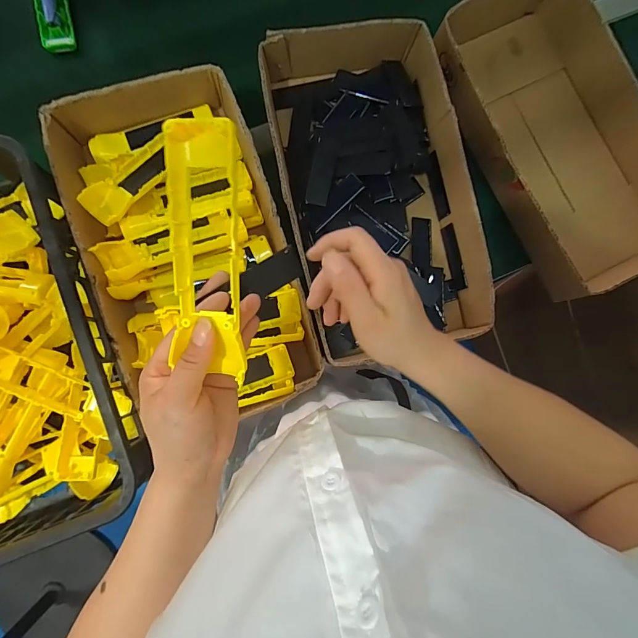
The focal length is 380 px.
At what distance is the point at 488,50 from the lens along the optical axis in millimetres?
601

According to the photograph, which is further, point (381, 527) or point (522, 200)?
point (522, 200)

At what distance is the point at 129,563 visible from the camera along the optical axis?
10.28 inches

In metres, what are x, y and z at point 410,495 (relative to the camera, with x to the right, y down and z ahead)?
(0.056, 0.108, 0.233)

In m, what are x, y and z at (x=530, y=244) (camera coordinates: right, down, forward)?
(0.299, -0.106, 0.537)

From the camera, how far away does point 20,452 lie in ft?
1.415

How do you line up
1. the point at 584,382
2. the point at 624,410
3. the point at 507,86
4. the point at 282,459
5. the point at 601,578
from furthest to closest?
the point at 584,382
the point at 624,410
the point at 507,86
the point at 282,459
the point at 601,578

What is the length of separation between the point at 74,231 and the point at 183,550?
37.3 centimetres

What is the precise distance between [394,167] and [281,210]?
0.179m

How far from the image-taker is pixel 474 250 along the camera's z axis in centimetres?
50.0

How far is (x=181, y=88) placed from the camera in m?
0.500

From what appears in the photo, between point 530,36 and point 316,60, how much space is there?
1.158 feet

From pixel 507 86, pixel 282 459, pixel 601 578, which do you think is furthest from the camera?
pixel 507 86

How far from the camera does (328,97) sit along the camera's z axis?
0.550 meters

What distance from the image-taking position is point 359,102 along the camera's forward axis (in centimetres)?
54.9

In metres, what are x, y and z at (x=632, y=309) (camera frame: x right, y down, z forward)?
(0.555, -0.017, 0.674)

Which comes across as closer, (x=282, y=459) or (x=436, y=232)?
(x=282, y=459)

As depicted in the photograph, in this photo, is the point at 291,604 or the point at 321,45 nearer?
the point at 291,604

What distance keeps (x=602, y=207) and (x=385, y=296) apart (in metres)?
0.531

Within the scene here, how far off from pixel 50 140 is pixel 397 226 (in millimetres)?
447

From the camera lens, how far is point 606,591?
0.568 feet

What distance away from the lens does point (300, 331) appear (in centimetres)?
47.6

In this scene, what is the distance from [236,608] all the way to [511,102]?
72.0 cm
